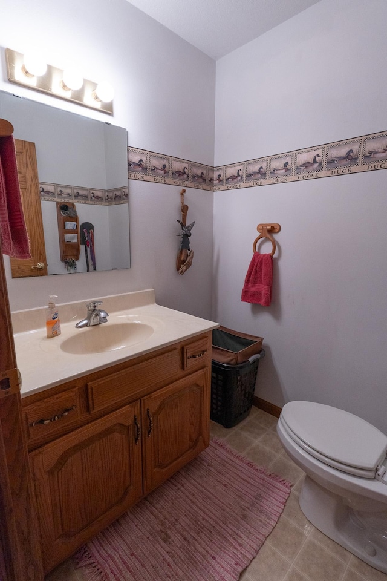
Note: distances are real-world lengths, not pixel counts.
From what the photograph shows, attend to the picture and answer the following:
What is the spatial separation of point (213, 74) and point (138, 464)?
2.39 metres

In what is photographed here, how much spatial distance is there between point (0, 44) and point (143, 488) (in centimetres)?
192

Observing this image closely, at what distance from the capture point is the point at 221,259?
2105 mm

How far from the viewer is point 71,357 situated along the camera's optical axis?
3.29 ft

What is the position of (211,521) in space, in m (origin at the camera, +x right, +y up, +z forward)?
(0.08, -1.04, 1.23)

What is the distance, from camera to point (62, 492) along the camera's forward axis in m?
0.94

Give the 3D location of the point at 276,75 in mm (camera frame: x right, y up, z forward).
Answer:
(495, 1279, 1633)

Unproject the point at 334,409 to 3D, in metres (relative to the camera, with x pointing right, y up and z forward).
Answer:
(0.68, -0.57, 1.32)

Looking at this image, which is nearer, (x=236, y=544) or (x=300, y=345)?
(x=236, y=544)

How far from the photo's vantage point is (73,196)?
1.35 metres

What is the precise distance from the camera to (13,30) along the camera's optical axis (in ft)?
3.61

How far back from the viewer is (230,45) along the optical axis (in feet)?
5.75

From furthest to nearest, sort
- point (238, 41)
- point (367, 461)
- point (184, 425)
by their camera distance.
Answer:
1. point (238, 41)
2. point (184, 425)
3. point (367, 461)

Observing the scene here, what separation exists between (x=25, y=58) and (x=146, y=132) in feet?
2.04

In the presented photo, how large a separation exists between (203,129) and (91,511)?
7.17 ft

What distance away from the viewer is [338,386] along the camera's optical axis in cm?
162

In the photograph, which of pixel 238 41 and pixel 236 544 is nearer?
pixel 236 544

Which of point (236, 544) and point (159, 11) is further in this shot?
point (159, 11)

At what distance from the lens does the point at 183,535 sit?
46.2 inches

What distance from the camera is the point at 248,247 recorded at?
1.92m

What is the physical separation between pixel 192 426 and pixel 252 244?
1.20 meters

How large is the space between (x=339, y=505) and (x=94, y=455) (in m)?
1.04

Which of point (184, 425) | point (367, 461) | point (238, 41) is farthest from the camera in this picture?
point (238, 41)
